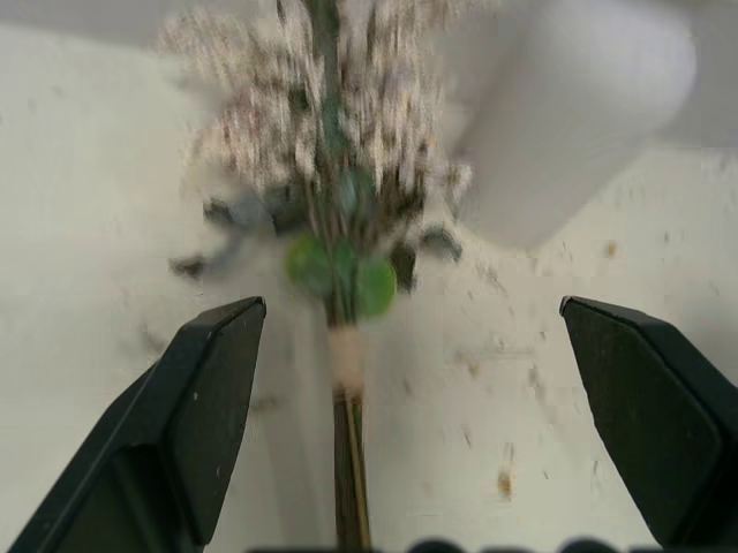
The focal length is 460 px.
is the spot at (705, 413) further away than 2 in from cam
True or false? -> True
is the spot at (43, 302) further away than 17 in from cam
True or false? -> False
is the spot at (434, 180) further away than 5.5 in from cam
True or false? -> True
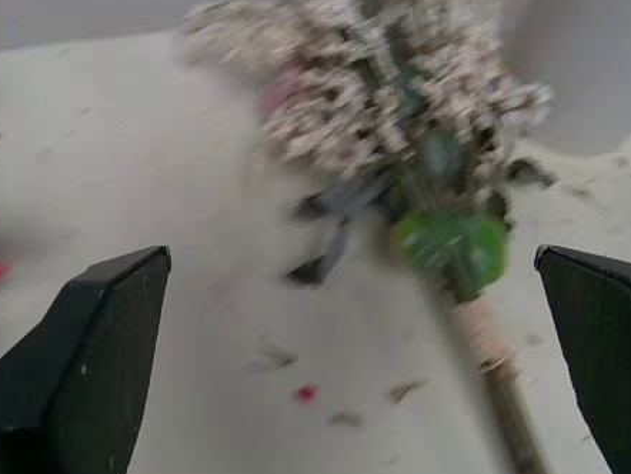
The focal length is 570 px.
is the spot at (446, 30) further away than 12 in from cam
True or false? -> False
is the spot at (456, 146) further away than 5 in from cam
True or false? -> True
is the spot at (296, 106) further away than 10 in from cam
True or false? -> False
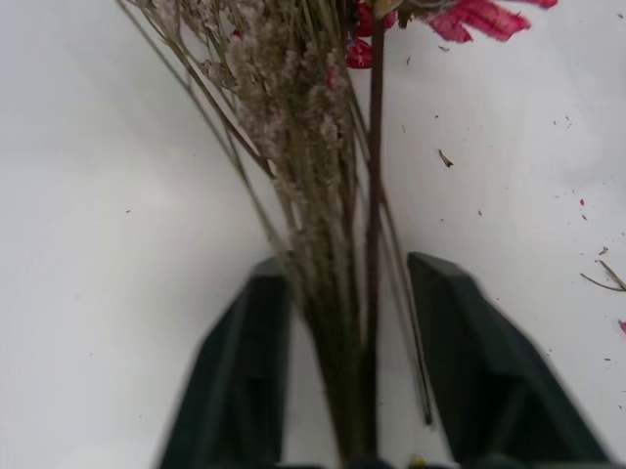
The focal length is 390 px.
is the spot at (475, 292) further away than 1.7 in from cam
True or false? -> True
is the spot at (443, 291) further away than 7.4 in from cam
True or false? -> False
is the spot at (480, 189) further away than 2.4 in from cam
True or false? -> True
